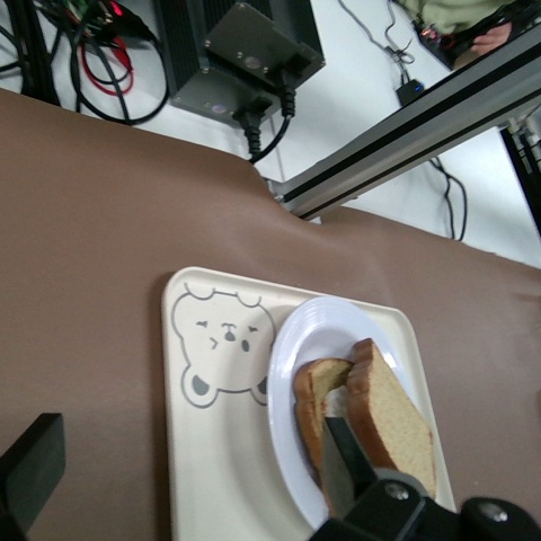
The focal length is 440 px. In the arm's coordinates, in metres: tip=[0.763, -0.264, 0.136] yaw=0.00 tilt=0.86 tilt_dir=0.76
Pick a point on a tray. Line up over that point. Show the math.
Tray: pixel (222, 318)
Spot straight below the gripper: (59, 460)
Gap right in the image ≈ 0.125 m
Gap up in the image ≈ 0.118 m
Image right, in the arm's axes = (cos(yaw), sin(yaw)) = (cos(0.00), sin(0.00)) = (1.000, 0.000)
Image up, in the arm's axes = (-sin(yaw), cos(yaw)) = (0.000, 1.000)
Move = gap right × image right + gap up × image up = 0.125 × (1.000, 0.000) + 0.118 × (0.000, 1.000) = (0.125, 0.118) m
Goal = tip + move = (0.763, -0.264) + (0.125, 0.118) = (0.888, -0.146) m
Distance to move = √(0.125² + 0.118²) = 0.172 m
Lined up before the move (within 0.02 m)? 0.172 ≥ 0.02, so no
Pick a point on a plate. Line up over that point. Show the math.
Plate: pixel (325, 327)
Spot straight below the gripper: (59, 460)
Gap right in the image ≈ 0.232 m
Gap up in the image ≈ 0.125 m
Image right, in the arm's axes = (cos(yaw), sin(yaw)) = (cos(0.00), sin(0.00)) = (1.000, 0.000)
Image up, in the arm's axes = (-sin(yaw), cos(yaw)) = (0.000, 1.000)
Move = gap right × image right + gap up × image up = 0.232 × (1.000, 0.000) + 0.125 × (0.000, 1.000) = (0.232, 0.125) m
Goal = tip + move = (0.763, -0.264) + (0.232, 0.125) = (0.995, -0.139) m
Distance to move = √(0.232² + 0.125²) = 0.264 m
Lined up before the move (within 0.02 m)? 0.264 ≥ 0.02, so no
